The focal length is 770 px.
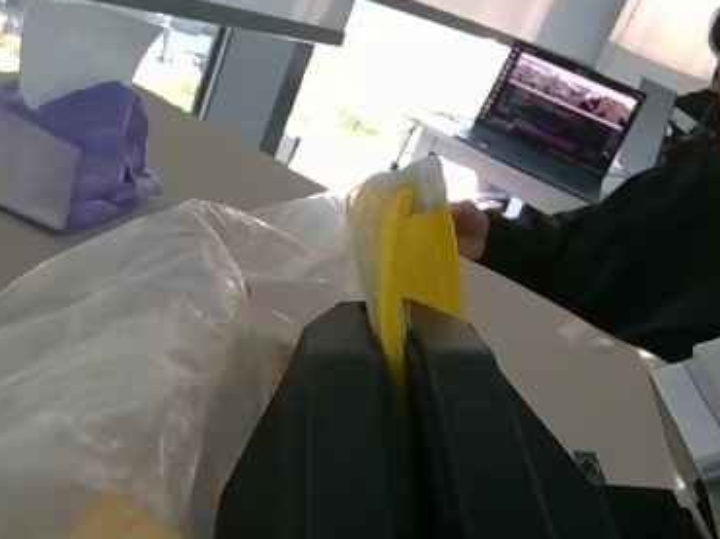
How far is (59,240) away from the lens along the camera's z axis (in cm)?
45.2

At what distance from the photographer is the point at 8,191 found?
45.5cm

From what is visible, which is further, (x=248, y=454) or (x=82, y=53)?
(x=82, y=53)

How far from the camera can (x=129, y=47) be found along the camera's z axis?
50.1cm

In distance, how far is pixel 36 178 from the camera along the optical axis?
0.446 meters

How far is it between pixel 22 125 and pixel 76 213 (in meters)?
0.060

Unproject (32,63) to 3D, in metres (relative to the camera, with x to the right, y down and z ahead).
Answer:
(-0.192, -0.121, 0.434)

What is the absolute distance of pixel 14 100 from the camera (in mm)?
443

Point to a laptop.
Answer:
(567, 104)

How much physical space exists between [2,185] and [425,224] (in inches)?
16.52

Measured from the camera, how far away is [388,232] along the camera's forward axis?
0.318 feet

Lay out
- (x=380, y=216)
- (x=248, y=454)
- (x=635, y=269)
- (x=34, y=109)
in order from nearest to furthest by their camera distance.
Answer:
1. (x=248, y=454)
2. (x=380, y=216)
3. (x=34, y=109)
4. (x=635, y=269)

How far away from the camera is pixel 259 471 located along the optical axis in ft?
0.222

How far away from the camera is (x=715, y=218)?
36.62 inches

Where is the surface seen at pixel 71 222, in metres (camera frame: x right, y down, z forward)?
(-0.175, -0.028, 0.453)

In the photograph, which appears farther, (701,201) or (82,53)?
(701,201)

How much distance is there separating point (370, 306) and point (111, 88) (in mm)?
453

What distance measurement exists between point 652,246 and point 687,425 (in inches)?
31.67
